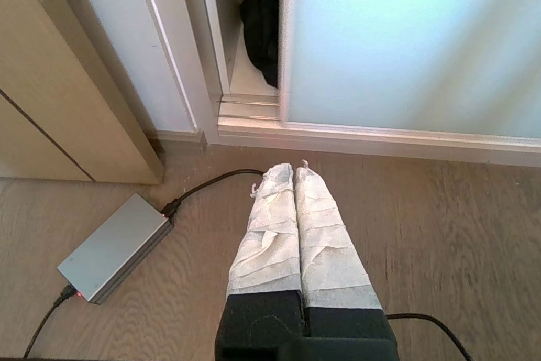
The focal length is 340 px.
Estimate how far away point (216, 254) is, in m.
0.734
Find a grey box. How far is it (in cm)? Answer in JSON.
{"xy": [103, 260], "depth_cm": 67.9}
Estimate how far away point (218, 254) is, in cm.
73.4
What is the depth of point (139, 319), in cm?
68.3
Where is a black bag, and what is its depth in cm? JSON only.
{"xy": [264, 17], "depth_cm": 78.6}
